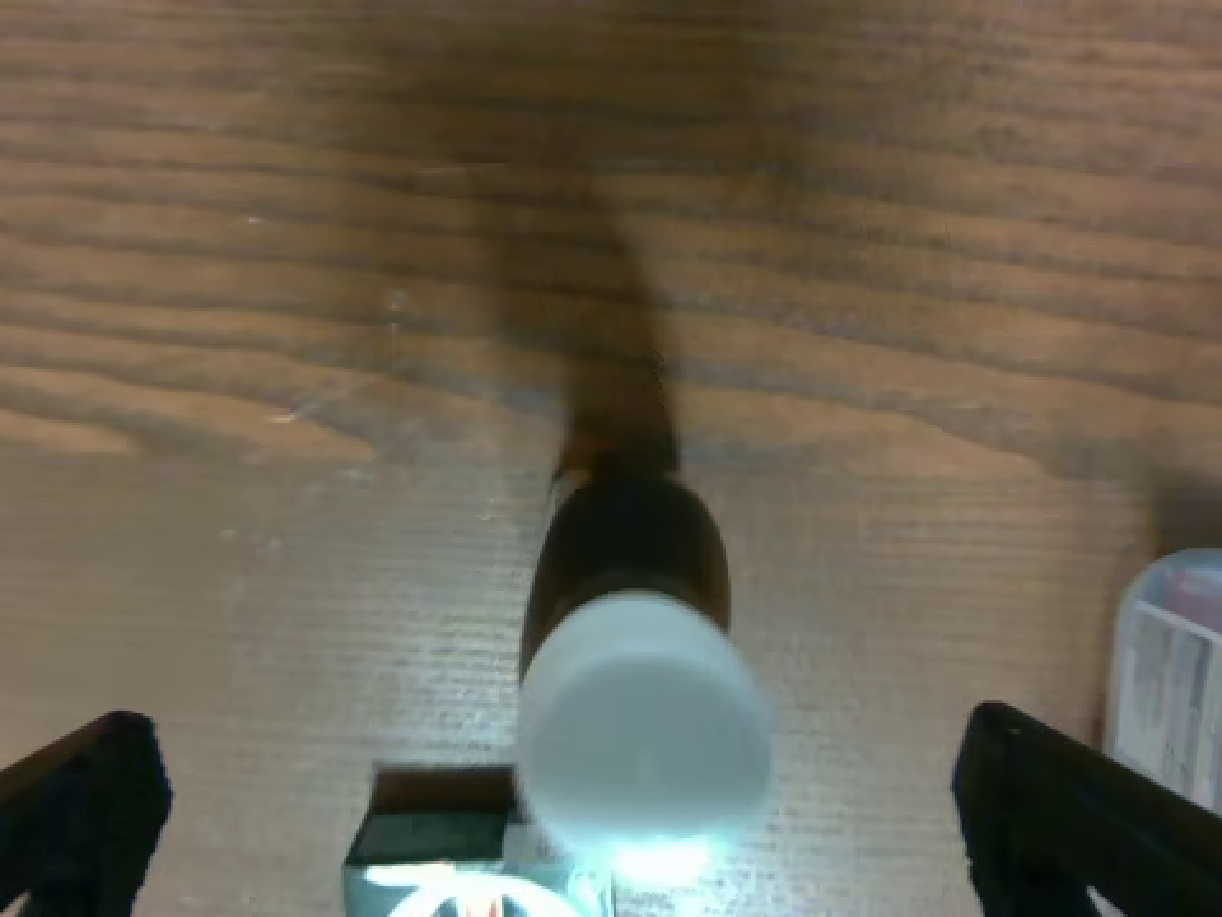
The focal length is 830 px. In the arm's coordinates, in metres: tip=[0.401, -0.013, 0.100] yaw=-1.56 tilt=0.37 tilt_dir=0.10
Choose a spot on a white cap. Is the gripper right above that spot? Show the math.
White cap: at (645, 714)
Spot straight below the gripper: (530, 752)
Offset right in the image ~ 0.012 m
Offset up in the image ~ 0.006 m
Image right, in the arm's axes = (cos(yaw), sin(yaw)) = (cos(-1.56), sin(-1.56)) = (0.011, -1.000)
Image up, in the arm's axes = (-sin(yaw), cos(yaw)) = (1.000, 0.011)
Move = offset right * image right + offset up * image up = 0.012 * (0.011, -1.000) + 0.006 * (1.000, 0.011) = (0.006, -0.012) m
Goal = tip + move = (0.401, -0.013) + (0.006, -0.012) = (0.407, -0.025) m
Length of the move = sqrt(0.006**2 + (-0.012)**2) = 0.013 m
Lined up (within 0.02 m)? 0.013 < 0.02, so yes
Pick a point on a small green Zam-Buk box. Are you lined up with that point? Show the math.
Small green Zam-Buk box: at (446, 857)
Spot straight below the gripper: (530, 752)
Offset right in the image ~ -0.023 m
Offset up in the image ~ -0.065 m
Image right, in the arm's axes = (cos(yaw), sin(yaw)) = (cos(-1.56), sin(-1.56)) = (0.011, -1.000)
Image up, in the arm's axes = (-sin(yaw), cos(yaw)) = (1.000, 0.011)
Move = offset right * image right + offset up * image up = -0.023 * (0.011, -1.000) + (-0.065) * (1.000, 0.011) = (-0.065, 0.022) m
Goal = tip + move = (0.401, -0.013) + (-0.065, 0.022) = (0.336, 0.009) m
Length of the move = sqrt((-0.065)**2 + 0.022**2) = 0.069 m
Lined up (within 0.02 m)? 0.069 >= 0.02, so no
